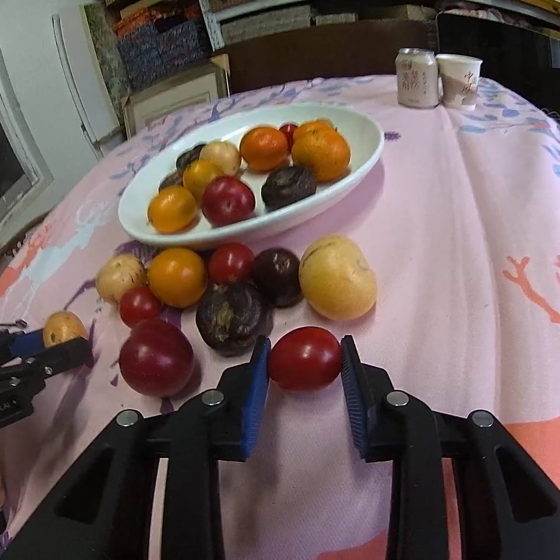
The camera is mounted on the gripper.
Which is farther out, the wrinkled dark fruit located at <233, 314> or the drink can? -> Probably the drink can.
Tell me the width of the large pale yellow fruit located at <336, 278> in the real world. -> 35 millimeters, roughly.
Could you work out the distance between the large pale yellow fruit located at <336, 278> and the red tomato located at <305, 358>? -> Looks like 40 millimeters.
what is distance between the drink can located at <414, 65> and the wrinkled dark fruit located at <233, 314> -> Around 400 millimeters, point to point.
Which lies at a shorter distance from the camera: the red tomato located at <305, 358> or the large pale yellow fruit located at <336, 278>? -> The red tomato is in front.
